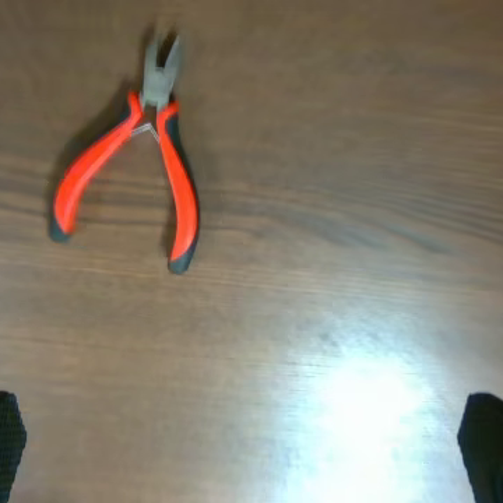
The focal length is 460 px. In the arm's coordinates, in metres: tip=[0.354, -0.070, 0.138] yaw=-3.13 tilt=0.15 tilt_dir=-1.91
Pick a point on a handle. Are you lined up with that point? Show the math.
Handle: pixel (95, 155)
Going straight down, the gripper lands at: (226, 236)
Offset right in the image ≈ -0.061 m
Offset up in the image ≈ 0.043 m
Image right, in the arm's axes = (cos(yaw), sin(yaw)) = (cos(-3.13), sin(-3.13)) = (-1.000, -0.012)
Image up, in the arm's axes = (-sin(yaw), cos(yaw)) = (0.012, -1.000)
Move = offset right · image right + offset up · image up = -0.061 · (-1.000, -0.012) + 0.043 · (0.012, -1.000) = (0.062, -0.042) m
Goal = tip + move = (0.354, -0.070) + (0.062, -0.042) = (0.416, -0.112) m
Length of the move = √(0.062² + (-0.042)²) = 0.075 m
Lined up (within 0.02 m)? 0.075 ≥ 0.02, so no
